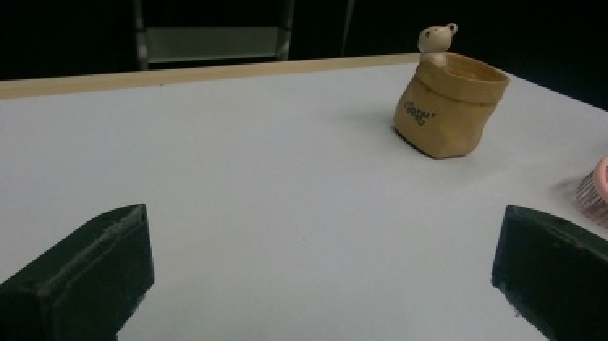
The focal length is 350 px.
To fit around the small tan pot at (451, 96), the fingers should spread 76 millimeters.
